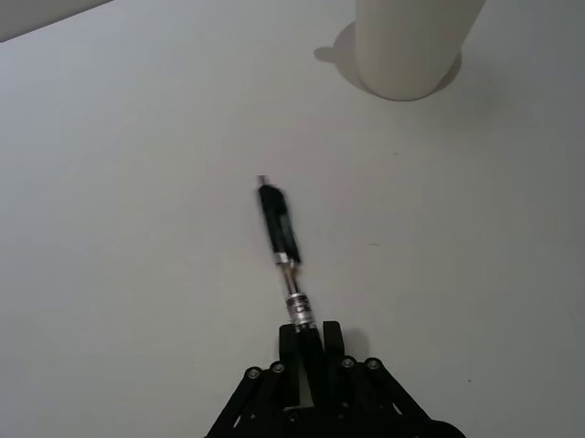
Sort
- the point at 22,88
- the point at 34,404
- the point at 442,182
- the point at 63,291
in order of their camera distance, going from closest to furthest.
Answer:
the point at 34,404, the point at 63,291, the point at 442,182, the point at 22,88

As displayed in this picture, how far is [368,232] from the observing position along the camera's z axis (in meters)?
0.199

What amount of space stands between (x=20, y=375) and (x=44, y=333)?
19 millimetres

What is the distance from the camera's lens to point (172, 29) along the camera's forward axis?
0.277 metres

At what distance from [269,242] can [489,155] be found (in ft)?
0.482

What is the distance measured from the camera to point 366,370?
0.467 ft

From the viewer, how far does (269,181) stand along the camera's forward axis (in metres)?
0.213

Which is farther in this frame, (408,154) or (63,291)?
(408,154)

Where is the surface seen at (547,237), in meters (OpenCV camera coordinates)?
(0.142, 0.014, 0.200)

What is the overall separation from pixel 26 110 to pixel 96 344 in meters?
0.172

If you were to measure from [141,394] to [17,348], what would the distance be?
0.066 m

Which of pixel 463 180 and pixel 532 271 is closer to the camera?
pixel 532 271

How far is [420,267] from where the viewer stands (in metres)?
0.191

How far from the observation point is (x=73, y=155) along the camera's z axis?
223mm

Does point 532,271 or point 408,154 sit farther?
point 408,154

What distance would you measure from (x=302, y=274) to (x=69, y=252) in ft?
0.416

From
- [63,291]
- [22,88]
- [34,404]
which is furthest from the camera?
[22,88]

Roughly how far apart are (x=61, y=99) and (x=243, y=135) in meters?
0.132

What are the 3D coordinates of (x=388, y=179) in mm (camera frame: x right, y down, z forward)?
(56, -20, 214)

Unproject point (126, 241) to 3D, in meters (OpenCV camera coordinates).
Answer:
(-0.092, 0.015, 0.197)

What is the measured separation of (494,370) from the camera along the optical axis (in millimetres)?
171

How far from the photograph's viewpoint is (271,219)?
0.643 ft

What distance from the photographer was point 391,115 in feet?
0.771
